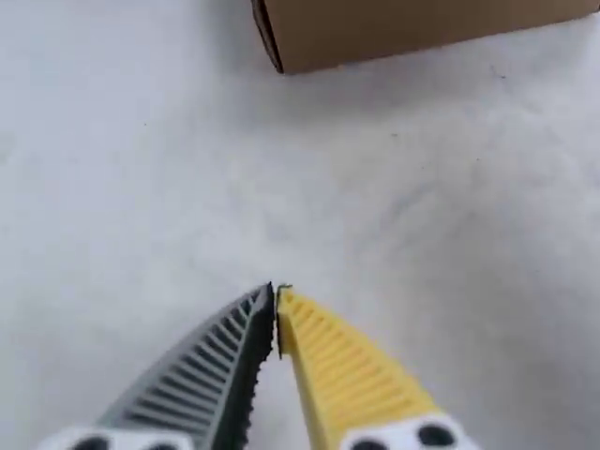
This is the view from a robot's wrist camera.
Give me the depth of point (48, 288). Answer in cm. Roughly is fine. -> I'd say 18 cm.
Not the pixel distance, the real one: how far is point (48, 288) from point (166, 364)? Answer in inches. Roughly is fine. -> Estimated: 5 in.
